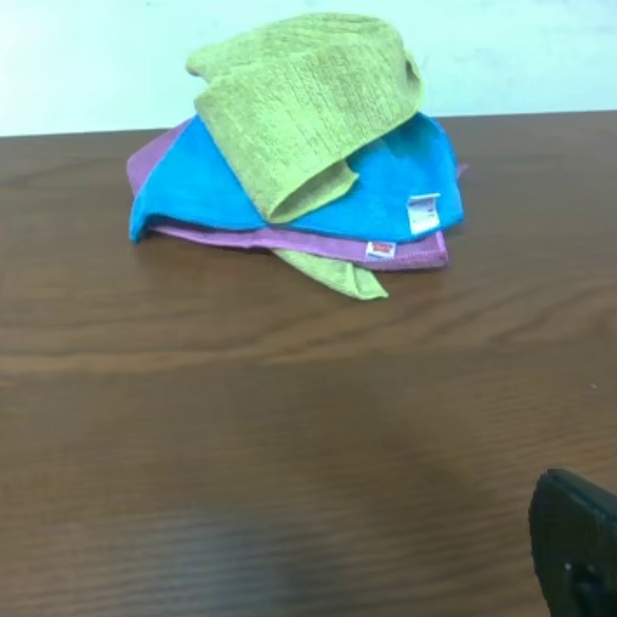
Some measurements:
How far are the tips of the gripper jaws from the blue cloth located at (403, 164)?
345 millimeters
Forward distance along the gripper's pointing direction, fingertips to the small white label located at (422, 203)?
318 millimeters
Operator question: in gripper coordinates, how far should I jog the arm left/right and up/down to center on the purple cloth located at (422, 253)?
118 millimeters right, 52 millimeters down
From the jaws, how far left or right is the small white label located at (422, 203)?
121 millimeters right
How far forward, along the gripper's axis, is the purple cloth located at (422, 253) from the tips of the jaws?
295 millimeters
